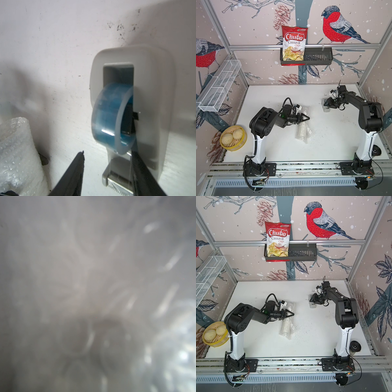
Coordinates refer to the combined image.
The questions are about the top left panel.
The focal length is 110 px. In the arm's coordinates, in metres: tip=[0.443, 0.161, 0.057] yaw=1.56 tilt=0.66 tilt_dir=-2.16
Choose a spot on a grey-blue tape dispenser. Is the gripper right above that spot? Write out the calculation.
Grey-blue tape dispenser: at (144, 101)
Going straight down, the gripper lands at: (129, 136)
Error right in the image ≈ 0.029 m
Error up in the image ≈ 0.048 m
Image right, in the arm's axes = (cos(yaw), sin(yaw)) = (cos(1.56), sin(1.56)) = (0.011, 1.000)
Image up, in the arm's axes = (-sin(yaw), cos(yaw)) = (-1.000, 0.011)
Move = error right × image right + error up × image up = 0.029 × (0.011, 1.000) + 0.048 × (-1.000, 0.011) = (-0.048, 0.030) m
New position = tip + move = (0.443, 0.161) + (-0.048, 0.030) = (0.395, 0.191) m
Length of the move = √((-0.048)² + 0.030²) = 0.057 m
Lined up (within 0.02 m)? 0.057 ≥ 0.02, so no
